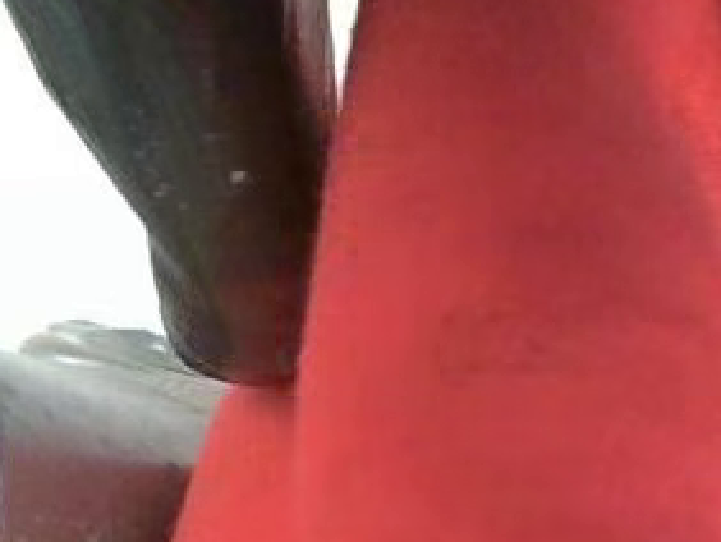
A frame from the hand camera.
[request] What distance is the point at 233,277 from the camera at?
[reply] About 7.0 cm.
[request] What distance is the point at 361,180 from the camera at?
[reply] About 6.1 cm.
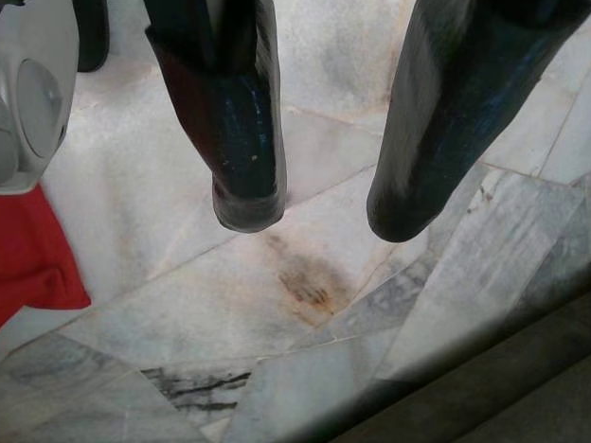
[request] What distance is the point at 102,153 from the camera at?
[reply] About 51.0 cm.
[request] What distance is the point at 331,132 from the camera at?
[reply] About 58.6 cm.
